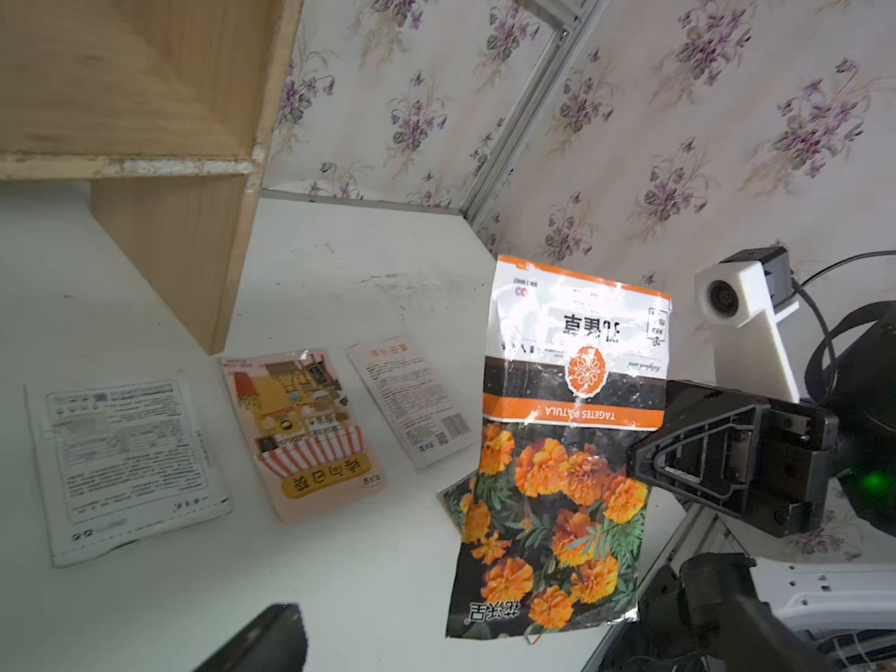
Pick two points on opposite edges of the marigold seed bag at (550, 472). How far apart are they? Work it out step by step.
True span: about 17.5 cm
Opposite edges: (527, 634), (579, 274)
Apparent span = sqrt((579 - 527)^2 + (634 - 274)^2) = 364 px
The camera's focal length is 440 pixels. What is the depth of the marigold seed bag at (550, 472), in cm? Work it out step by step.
Depth = focal length * true span / apparent span = 440 * 17.5 / 364 = 21.2 cm
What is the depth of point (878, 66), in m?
0.59
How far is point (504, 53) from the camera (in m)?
0.76
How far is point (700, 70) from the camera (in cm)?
70.6
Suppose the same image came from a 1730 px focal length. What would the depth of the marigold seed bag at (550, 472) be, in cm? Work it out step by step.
Depth = focal length * true span / apparent span = 1730 * 17.5 / 364 = 83.2 cm
